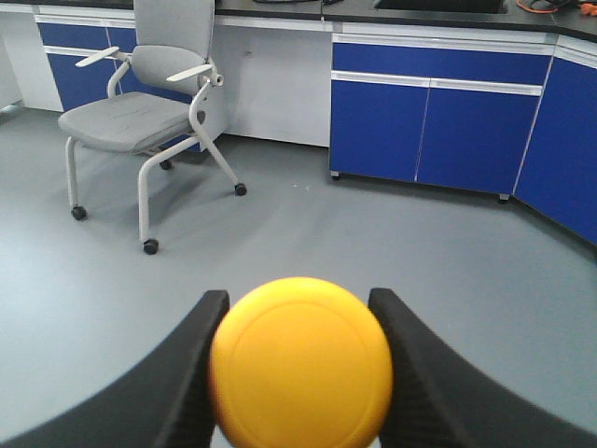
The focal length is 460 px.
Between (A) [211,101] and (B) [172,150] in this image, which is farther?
(A) [211,101]

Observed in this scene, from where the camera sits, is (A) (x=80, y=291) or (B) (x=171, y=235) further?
(B) (x=171, y=235)

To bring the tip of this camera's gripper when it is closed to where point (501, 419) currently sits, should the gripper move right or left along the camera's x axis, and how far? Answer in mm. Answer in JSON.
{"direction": "right", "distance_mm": 28}

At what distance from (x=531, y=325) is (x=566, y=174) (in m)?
0.615

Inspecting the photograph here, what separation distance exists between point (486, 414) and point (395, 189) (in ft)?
7.005

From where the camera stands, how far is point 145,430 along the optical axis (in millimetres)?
62

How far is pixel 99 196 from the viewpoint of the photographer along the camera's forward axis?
2141 mm

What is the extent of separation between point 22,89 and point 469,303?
291.6 centimetres

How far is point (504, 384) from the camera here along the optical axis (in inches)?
50.58

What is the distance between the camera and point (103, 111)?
6.142 feet

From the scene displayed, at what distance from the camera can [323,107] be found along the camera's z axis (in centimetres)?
237.2

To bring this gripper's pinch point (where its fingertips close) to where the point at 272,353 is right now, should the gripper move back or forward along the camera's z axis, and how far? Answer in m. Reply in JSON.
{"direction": "back", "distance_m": 0.031}

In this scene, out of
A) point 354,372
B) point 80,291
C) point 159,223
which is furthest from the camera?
point 159,223

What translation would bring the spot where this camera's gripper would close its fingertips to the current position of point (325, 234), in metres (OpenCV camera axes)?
(0.112, 0.074, 1.744)

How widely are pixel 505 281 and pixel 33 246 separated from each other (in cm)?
178.1

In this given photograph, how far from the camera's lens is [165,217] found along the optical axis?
1988 mm

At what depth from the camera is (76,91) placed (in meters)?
2.384

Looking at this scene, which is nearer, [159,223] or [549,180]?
[549,180]

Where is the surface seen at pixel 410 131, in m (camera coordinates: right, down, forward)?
(0.477, -0.329, 1.944)

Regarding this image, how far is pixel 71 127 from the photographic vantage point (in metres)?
1.759

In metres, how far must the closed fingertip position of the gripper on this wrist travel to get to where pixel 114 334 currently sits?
1.480

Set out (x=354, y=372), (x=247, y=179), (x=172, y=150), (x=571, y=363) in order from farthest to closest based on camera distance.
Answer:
(x=247, y=179) > (x=172, y=150) > (x=571, y=363) > (x=354, y=372)

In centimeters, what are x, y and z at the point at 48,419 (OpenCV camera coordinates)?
(-64.7, 54.7, 120.5)

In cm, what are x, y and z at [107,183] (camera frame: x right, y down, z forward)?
(-92.0, -12.5, 224.9)

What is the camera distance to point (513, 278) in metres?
1.639

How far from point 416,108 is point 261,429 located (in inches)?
75.46

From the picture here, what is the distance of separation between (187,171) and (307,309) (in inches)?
91.71
